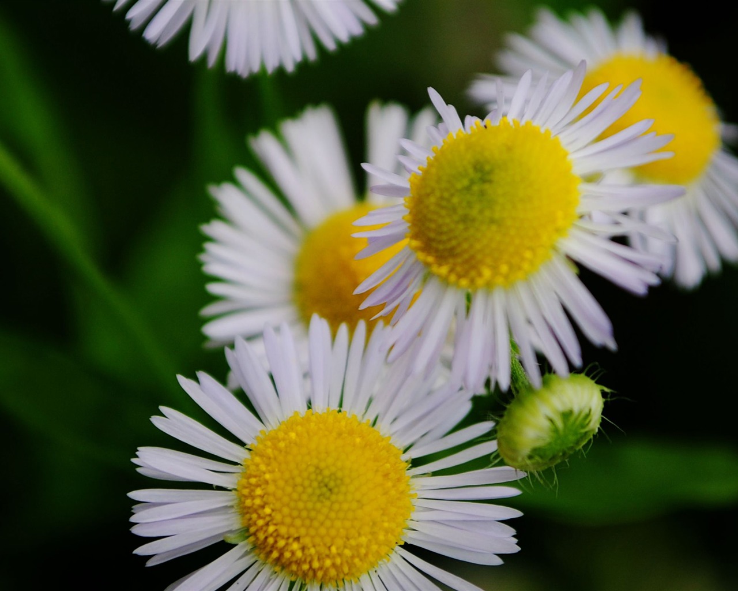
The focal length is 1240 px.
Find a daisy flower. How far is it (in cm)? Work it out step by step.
Location: (512, 229)
Endpoints: (395, 358), (632, 85)
Size in pixels = sqrt((632 - 395)**2 + (358 - 85)**2) = 362 px
Physical size ~ 1.6 cm
Depth = focal length * physical size / size in pixels = 1240 * 1.6 / 362 = 5.5 cm
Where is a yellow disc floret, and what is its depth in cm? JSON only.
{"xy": [324, 497], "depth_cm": 5.7}
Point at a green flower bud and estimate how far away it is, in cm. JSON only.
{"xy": [550, 421], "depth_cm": 5.2}
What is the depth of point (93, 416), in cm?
7.2
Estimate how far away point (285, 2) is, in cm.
6.7
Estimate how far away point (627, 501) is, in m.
0.076
